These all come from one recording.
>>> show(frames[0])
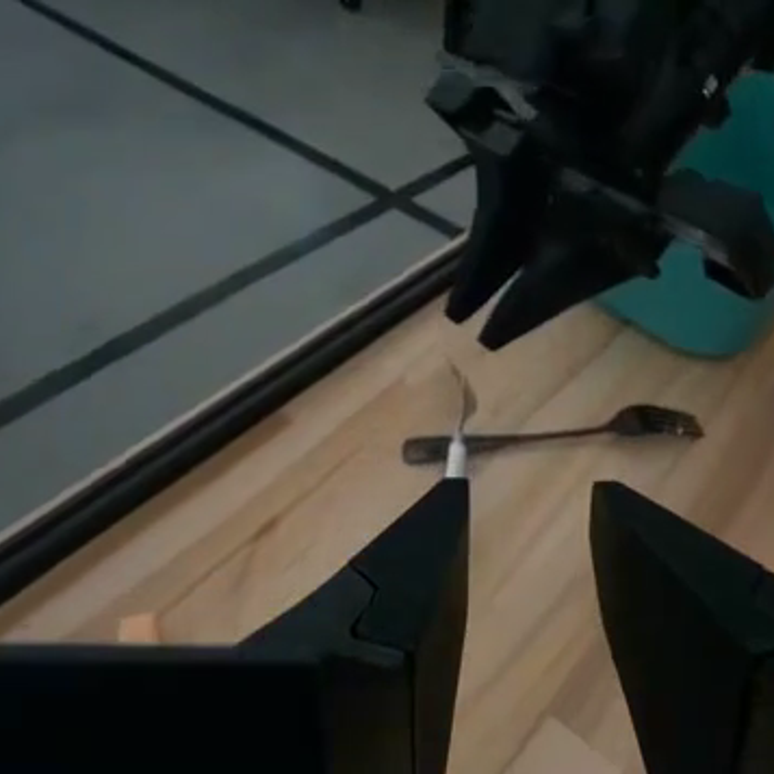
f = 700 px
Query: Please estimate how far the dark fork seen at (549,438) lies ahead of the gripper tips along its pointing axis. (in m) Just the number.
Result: 0.336
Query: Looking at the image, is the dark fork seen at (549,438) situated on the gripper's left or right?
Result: right
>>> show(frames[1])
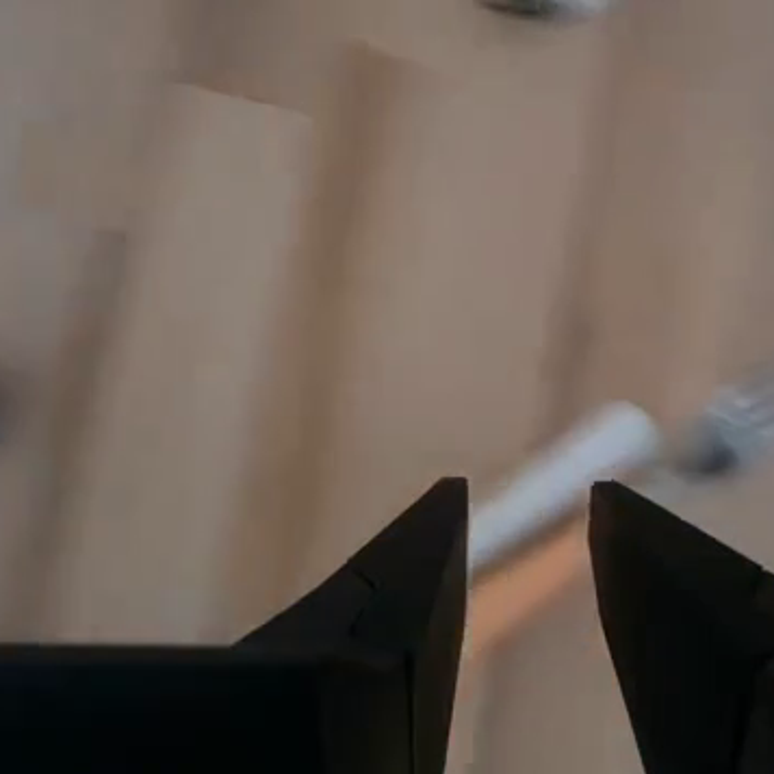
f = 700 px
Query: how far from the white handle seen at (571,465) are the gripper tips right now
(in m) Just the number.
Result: 0.119
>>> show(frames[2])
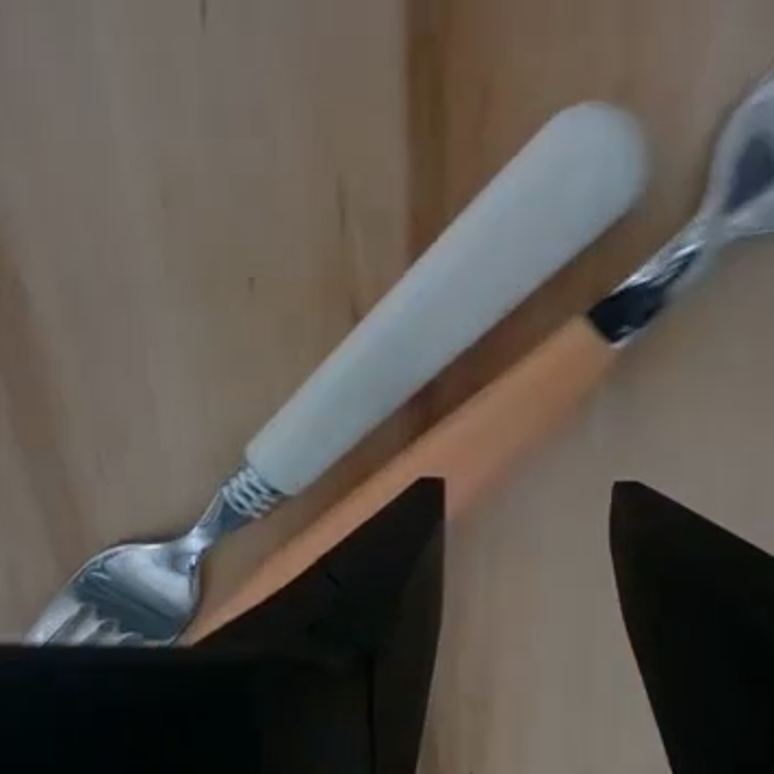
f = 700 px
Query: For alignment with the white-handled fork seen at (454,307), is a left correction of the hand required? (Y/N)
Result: Y
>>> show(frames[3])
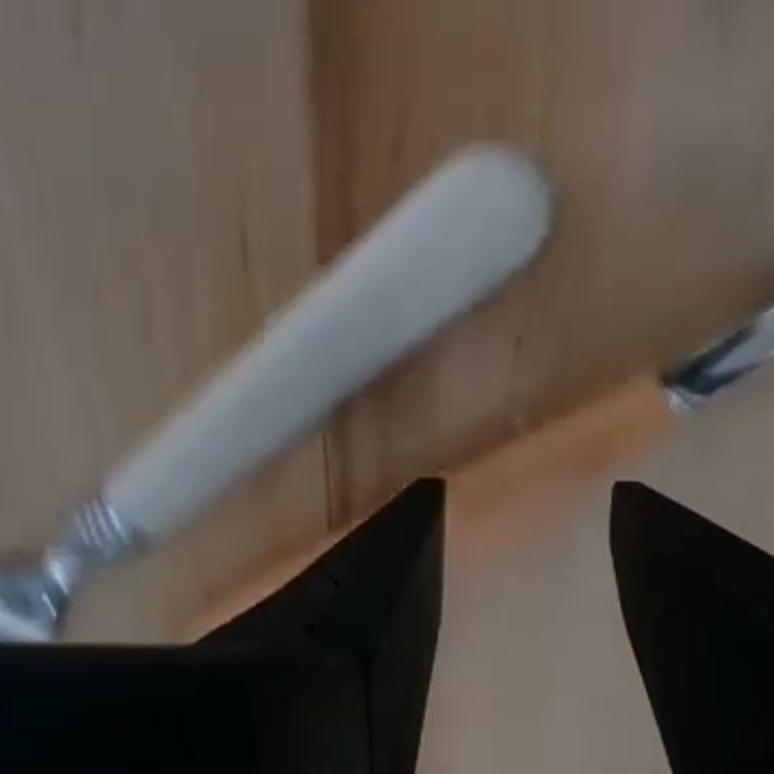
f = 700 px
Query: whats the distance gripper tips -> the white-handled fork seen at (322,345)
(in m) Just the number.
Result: 0.043
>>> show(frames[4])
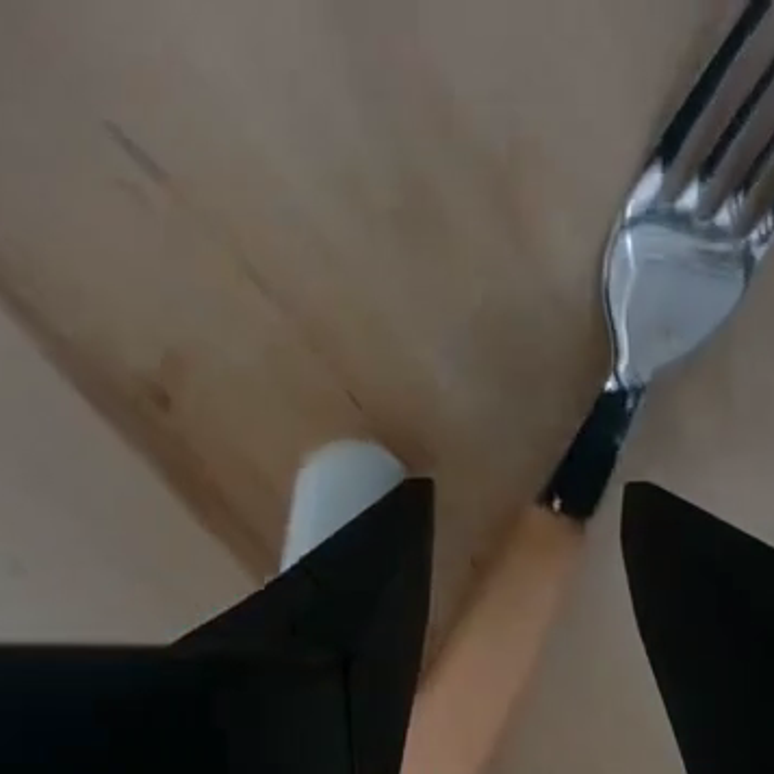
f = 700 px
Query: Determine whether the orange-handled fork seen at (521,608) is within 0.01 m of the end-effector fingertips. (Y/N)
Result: N
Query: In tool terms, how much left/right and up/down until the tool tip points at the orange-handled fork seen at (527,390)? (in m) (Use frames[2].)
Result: 0.002 to the left, 0.016 up
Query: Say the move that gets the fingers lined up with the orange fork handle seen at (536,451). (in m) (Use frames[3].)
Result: 0.000 to the left, 0.005 up
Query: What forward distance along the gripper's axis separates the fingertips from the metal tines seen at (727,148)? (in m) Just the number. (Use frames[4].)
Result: 0.015
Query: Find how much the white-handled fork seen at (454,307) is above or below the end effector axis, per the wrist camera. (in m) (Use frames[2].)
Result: 0.030 up
